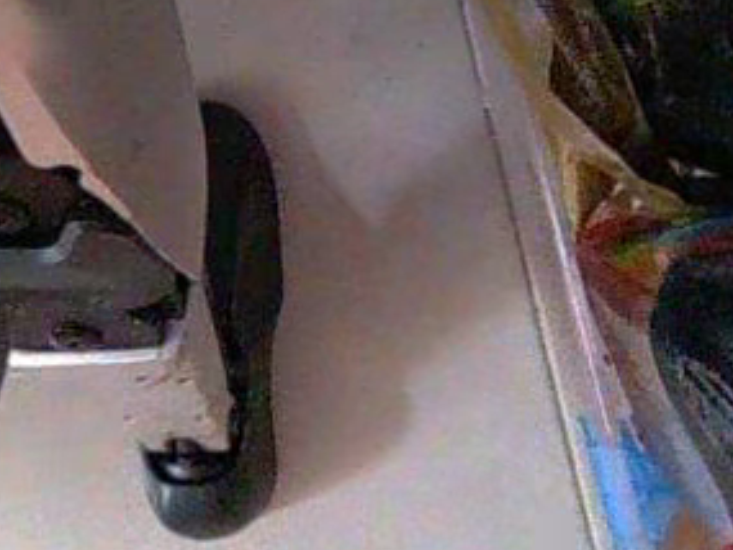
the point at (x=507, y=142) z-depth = 54.4 cm
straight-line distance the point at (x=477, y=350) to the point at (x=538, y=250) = 6.2 cm
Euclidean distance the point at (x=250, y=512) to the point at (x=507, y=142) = 22.7 cm
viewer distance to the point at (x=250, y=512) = 51.1 cm
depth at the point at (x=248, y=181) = 51.6 cm
